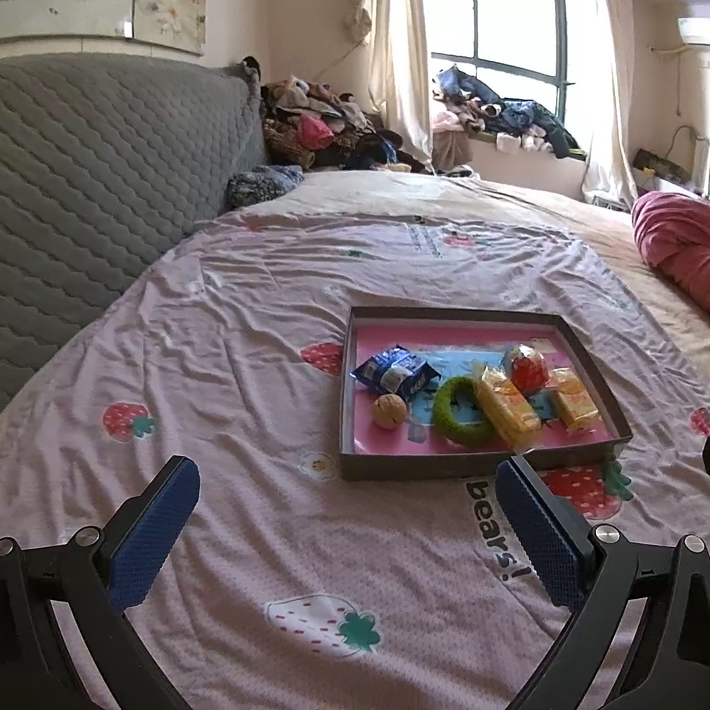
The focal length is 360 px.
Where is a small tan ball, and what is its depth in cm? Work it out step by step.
Pixel: (389, 412)
Endpoints: (376, 424), (402, 399)
Size in pixels = √((402 - 376)² + (424 - 399)²) = 36 px
Actual size ≈ 3.3 cm
Distance from the camera = focal length · actual size / size in pixels = 360 · 3.3 / 36 = 33.0 cm
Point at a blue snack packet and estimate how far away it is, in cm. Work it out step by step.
Pixel: (399, 373)
Endpoints: (378, 353), (412, 396)
Size in pixels = √((412 - 378)² + (396 - 353)²) = 55 px
Actual size ≈ 6.1 cm
Distance from the camera = focal length · actual size / size in pixels = 360 · 6.1 / 55 = 39.9 cm
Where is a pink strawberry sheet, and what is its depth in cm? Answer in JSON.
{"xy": [303, 589], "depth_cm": 21.4}
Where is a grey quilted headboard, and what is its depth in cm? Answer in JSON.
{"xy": [124, 182], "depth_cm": 59.9}
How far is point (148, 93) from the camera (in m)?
0.626
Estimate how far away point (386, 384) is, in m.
0.364
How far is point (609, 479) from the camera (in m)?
0.270
